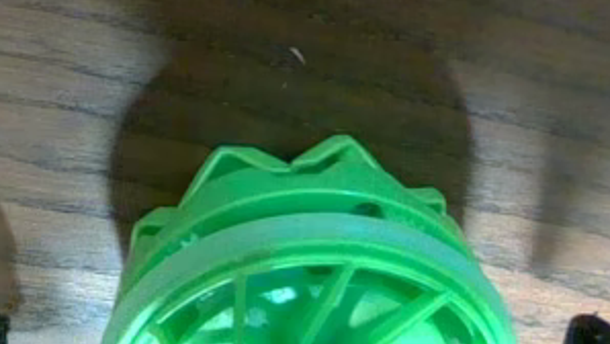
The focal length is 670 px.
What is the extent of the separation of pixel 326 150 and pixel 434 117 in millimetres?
16

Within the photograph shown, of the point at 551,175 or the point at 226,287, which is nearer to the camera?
the point at 226,287

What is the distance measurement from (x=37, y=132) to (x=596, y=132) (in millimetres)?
78

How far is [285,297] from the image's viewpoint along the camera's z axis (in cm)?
7.4

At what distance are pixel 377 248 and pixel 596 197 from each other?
0.160 feet

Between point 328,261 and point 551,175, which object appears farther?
point 551,175

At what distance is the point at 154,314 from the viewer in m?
0.073

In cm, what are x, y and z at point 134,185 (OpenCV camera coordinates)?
(-2.4, 0.2, 9.2)

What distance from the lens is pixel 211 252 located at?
0.072 meters

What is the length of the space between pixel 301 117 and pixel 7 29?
39mm

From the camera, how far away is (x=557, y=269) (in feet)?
0.360

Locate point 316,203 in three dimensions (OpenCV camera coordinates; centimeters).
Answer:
(0.1, 0.3, 7.6)

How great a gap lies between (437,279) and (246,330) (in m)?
0.021

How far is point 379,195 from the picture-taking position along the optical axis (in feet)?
0.251

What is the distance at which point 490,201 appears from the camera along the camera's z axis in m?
0.101

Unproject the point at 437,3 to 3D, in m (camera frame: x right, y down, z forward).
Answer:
(0.017, -0.021, 0.083)

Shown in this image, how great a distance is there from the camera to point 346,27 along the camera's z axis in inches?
3.29

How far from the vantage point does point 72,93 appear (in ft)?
0.274

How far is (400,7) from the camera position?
3.27 inches

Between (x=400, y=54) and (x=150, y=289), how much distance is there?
43 mm
